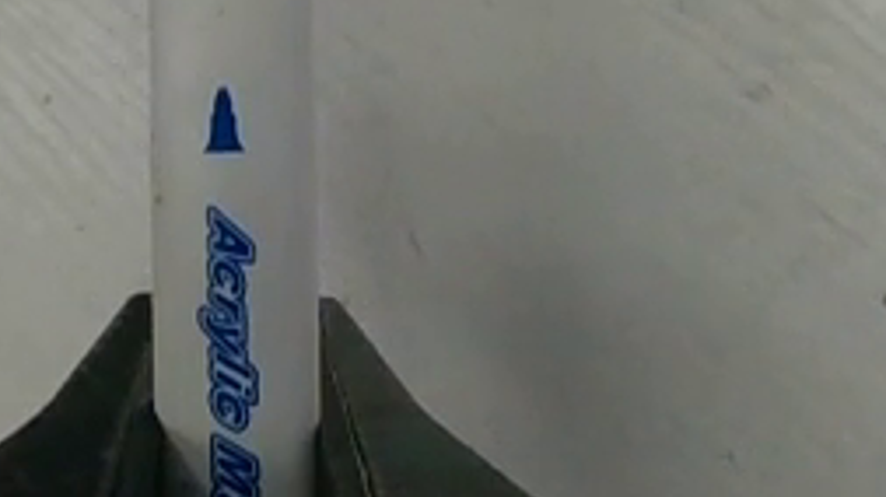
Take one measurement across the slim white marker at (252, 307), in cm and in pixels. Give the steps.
True size ≈ 1.2 cm
Edges: (157, 309), (318, 307)
Size in the image = √((318 − 157)² + (309 − 307)²) = 161 px
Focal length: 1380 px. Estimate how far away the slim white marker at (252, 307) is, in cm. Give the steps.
Distance = focal length × true size ÷ size in the image = 1380 × 1.2 ÷ 161 = 10.3 cm
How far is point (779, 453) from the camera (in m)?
0.186
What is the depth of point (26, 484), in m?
0.091
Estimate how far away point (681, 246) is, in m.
0.190
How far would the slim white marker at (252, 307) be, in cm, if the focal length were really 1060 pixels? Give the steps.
Distance = focal length × true size ÷ size in the image = 1060 × 1.2 ÷ 161 = 7.9 cm
